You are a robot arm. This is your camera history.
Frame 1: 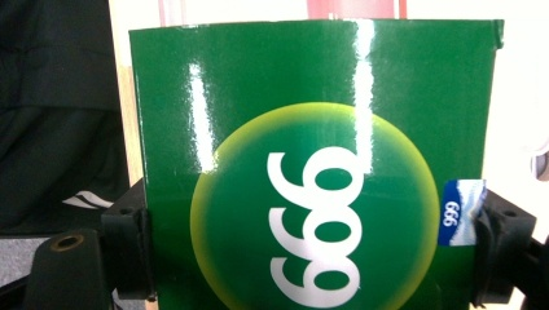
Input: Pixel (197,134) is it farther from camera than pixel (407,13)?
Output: no
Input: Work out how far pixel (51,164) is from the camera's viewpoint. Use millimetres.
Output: 286 mm
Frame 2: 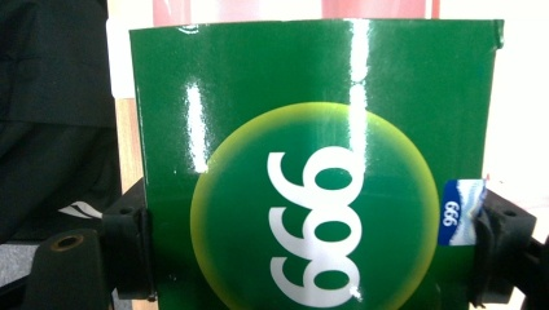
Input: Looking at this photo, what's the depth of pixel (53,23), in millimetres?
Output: 250 mm
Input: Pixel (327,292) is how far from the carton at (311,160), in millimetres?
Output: 33 mm
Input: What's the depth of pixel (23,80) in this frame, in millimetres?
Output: 250 mm
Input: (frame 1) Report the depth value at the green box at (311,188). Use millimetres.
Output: 63 mm
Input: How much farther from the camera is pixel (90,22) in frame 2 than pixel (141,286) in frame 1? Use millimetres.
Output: 189 mm
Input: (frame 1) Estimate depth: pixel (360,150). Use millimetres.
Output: 61 mm
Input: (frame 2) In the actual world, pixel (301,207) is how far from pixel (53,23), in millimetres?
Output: 305 mm
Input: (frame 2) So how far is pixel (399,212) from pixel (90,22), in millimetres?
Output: 308 mm
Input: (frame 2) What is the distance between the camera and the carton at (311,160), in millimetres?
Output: 62 mm
